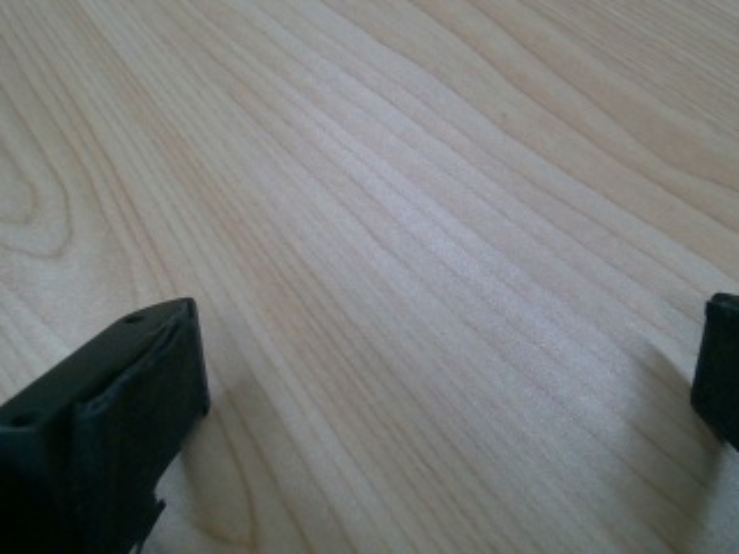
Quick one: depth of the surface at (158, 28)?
Its depth is about 0.151 m.

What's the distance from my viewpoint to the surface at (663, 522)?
Estimated at 0.085 m.

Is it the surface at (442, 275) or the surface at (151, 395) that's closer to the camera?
The surface at (151, 395) is nearer the lens.

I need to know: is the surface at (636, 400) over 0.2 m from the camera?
no

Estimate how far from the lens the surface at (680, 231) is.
Estimated at 0.111 m.

